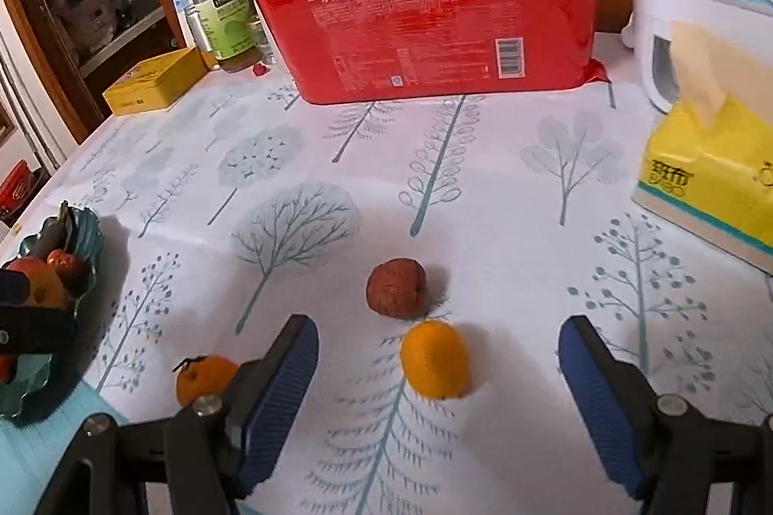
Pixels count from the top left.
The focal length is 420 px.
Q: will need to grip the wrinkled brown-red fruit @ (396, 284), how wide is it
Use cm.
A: 2.9 centimeters
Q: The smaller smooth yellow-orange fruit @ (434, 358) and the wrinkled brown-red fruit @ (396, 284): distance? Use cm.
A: 4.4 centimeters
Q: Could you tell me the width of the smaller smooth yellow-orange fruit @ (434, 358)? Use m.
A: 0.030 meters
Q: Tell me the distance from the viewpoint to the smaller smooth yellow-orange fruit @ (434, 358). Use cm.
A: 16.9 centimeters
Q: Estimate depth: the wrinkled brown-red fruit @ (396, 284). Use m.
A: 0.198 meters
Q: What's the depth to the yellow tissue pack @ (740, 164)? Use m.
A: 0.178 meters
